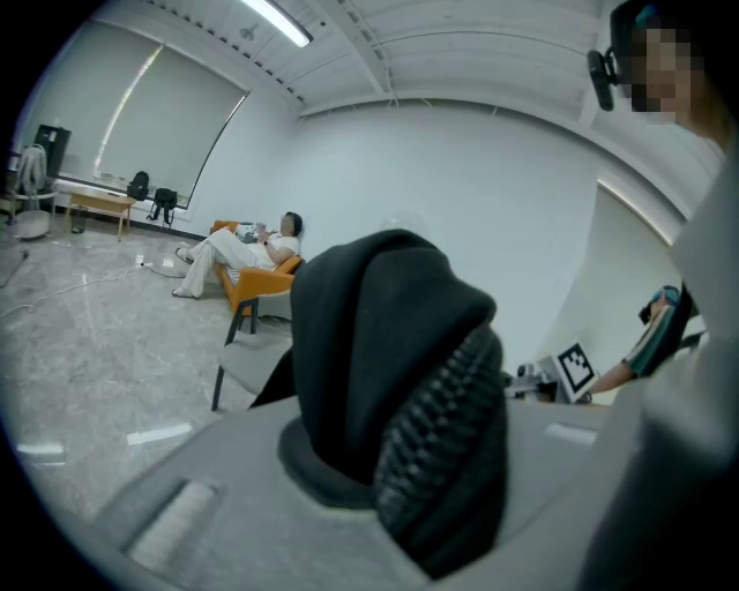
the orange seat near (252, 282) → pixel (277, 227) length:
1.245 metres
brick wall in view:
no
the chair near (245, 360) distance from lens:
0.568 metres
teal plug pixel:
not in view
